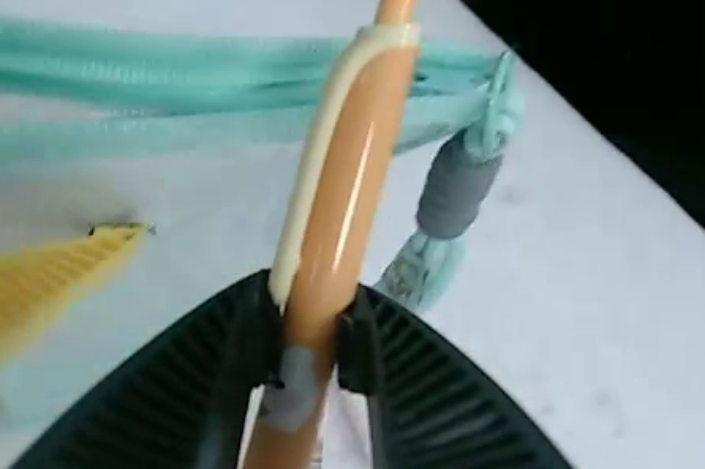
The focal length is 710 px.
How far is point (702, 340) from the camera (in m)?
0.445
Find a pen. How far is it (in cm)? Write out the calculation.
Position in the image: (346, 169)
Edge pixels: (279, 250), (361, 272)
Apparent span = sqrt((361 - 279)**2 + (272 - 250)**2) = 85 px
Actual span ~ 1.6 cm
Distance = focal length * actual span / apparent span = 710 * 1.6 / 85 = 13.4 cm
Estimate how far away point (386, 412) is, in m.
0.099
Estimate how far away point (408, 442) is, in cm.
9.2
